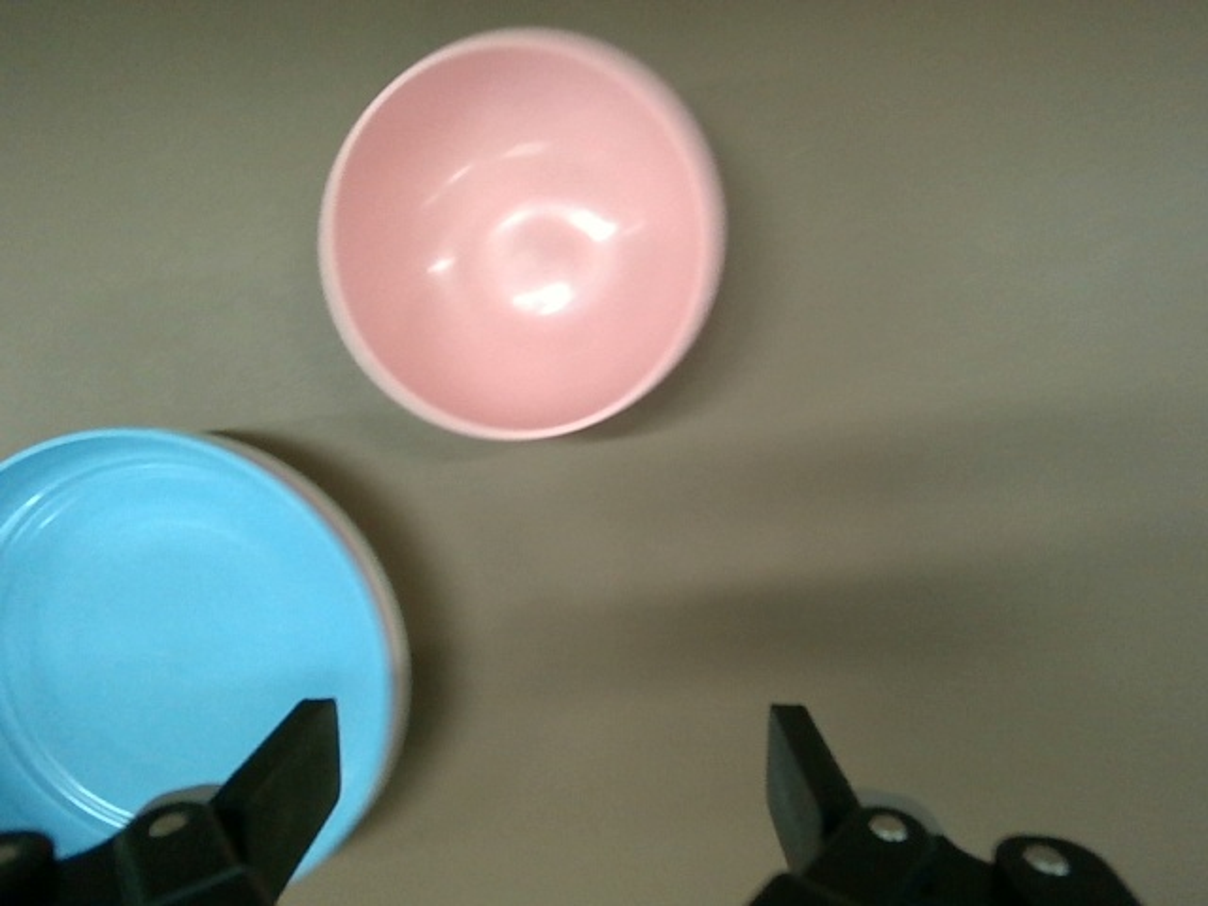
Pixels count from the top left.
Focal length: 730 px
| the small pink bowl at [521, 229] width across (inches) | 5.4 |
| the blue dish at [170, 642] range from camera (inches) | 12.3 |
